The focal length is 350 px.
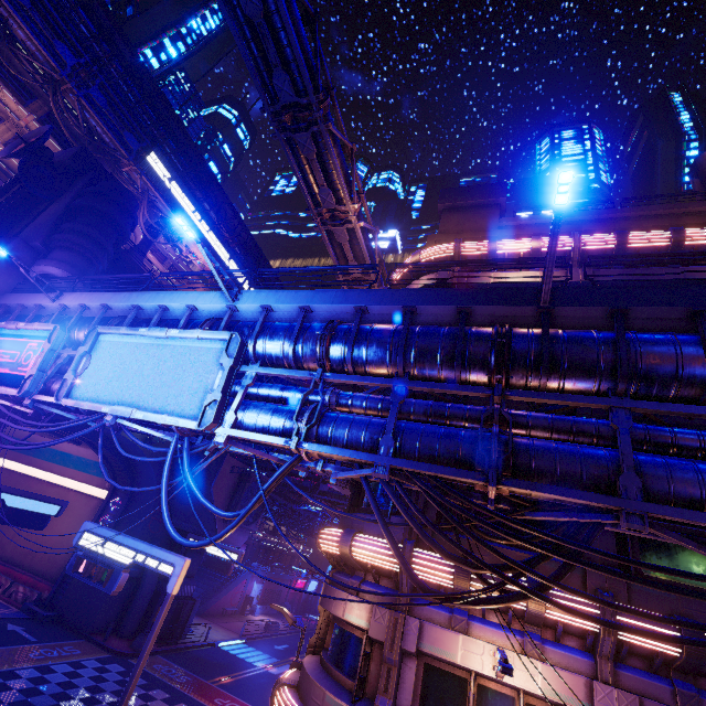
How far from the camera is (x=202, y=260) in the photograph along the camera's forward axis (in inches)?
2031

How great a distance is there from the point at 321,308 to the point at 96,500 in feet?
106

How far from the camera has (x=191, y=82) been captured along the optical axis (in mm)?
74812

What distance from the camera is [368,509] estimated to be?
516 inches

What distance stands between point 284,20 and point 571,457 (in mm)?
16342

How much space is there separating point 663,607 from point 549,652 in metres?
3.01

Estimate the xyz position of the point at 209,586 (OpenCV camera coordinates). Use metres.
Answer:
(-16.67, 27.02, 40.88)

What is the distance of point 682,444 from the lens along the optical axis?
7.92 m

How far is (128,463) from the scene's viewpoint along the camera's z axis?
2895 centimetres

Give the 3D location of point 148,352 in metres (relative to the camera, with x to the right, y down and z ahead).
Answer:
(-7.04, -0.02, 12.15)

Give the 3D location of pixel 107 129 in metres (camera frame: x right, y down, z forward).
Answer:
(-25.60, -23.30, 36.81)

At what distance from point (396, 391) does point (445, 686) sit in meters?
8.18

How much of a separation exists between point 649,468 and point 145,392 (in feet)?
44.3

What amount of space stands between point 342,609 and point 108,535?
9016 mm

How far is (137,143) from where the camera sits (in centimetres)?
3988

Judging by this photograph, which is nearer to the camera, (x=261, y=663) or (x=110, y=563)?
(x=110, y=563)

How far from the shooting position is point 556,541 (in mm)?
7246

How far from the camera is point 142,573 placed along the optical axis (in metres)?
27.1

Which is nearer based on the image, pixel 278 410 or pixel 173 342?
pixel 278 410

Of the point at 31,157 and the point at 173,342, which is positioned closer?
the point at 173,342

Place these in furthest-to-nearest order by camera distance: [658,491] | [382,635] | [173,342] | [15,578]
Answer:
[15,578] → [173,342] → [382,635] → [658,491]

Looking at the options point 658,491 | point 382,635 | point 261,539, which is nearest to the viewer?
point 658,491

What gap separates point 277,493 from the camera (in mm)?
35281
